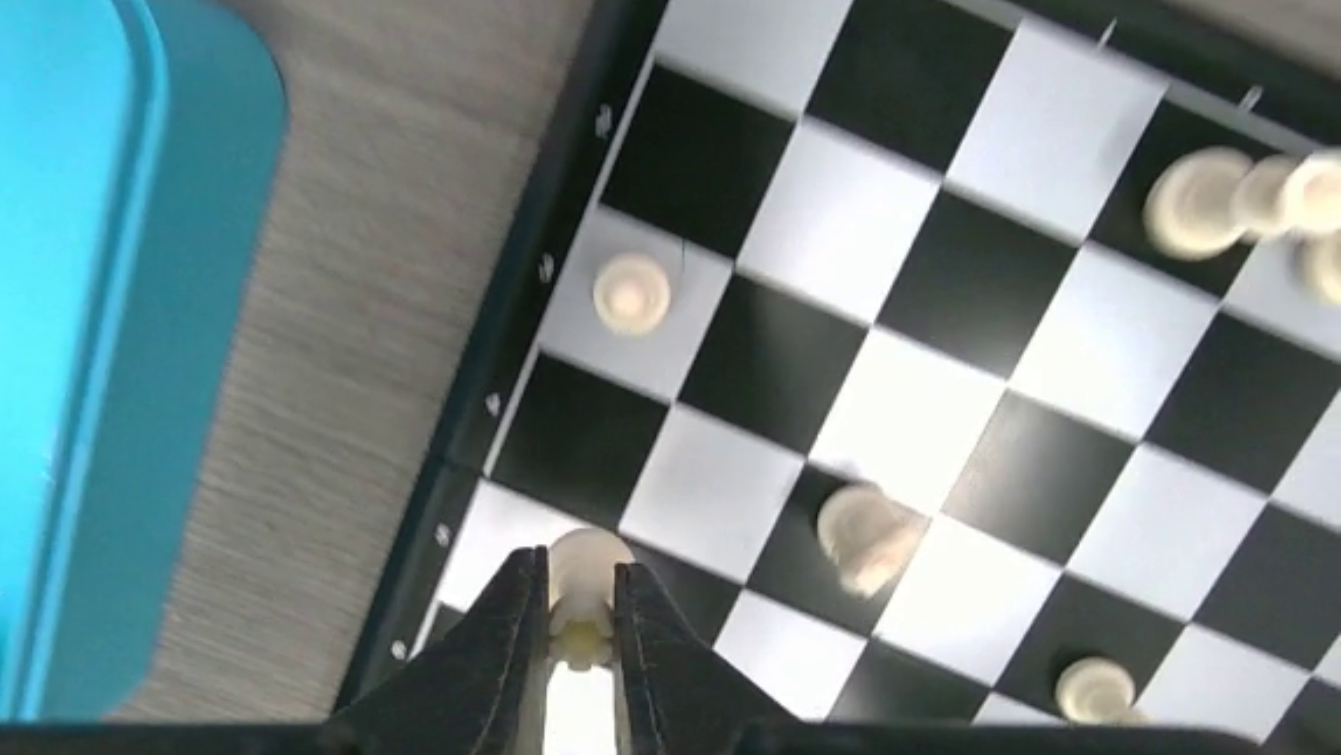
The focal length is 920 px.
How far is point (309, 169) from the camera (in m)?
0.21
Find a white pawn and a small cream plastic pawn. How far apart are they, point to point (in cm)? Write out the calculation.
White pawn: pixel (631, 286), depth ≈ 18.8 cm
Small cream plastic pawn: pixel (1192, 225), depth ≈ 17.3 cm
Gap across the image ≈ 10.7 cm
Depth gap = 18.8 - 17.3 = 1.5 cm
Straight-line distance = √(gap across the image² + depth gap²) = √(10.7² + 1.5²) = 10.8 cm
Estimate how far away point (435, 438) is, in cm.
20.6
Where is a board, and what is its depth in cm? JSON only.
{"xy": [881, 134], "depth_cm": 18.1}
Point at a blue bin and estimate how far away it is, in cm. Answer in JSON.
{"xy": [66, 122], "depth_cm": 20.6}
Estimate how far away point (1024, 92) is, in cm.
17.8
